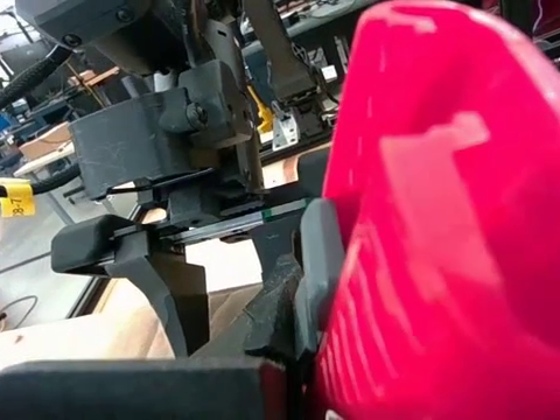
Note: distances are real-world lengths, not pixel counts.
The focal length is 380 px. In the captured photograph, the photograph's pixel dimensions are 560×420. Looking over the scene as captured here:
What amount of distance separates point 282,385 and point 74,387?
19 millimetres

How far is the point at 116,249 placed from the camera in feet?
0.690

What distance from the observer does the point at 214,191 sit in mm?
200

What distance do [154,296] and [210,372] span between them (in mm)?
176

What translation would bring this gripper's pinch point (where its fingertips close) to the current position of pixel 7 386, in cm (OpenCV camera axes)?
(-3.7, -0.4, -7.4)

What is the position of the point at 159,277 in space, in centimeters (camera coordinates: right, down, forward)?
(-6.2, 3.5, 19.6)

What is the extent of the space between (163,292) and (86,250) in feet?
0.171

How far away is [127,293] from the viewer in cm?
45.7

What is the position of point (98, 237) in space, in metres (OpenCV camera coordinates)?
(-0.100, 0.015, 0.209)

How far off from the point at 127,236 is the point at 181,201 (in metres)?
0.040

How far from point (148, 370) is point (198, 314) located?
0.182 m

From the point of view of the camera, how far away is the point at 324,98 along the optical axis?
66.4 centimetres

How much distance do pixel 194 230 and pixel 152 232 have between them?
0.023m

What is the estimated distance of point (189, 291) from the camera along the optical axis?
0.687ft

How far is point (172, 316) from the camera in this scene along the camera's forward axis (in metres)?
0.193

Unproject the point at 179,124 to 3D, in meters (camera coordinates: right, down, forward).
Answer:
(-0.044, -0.038, 0.167)

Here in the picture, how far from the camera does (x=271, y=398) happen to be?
36mm

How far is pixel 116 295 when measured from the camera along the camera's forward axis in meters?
0.460

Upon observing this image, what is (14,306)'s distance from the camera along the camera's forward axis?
224.9cm
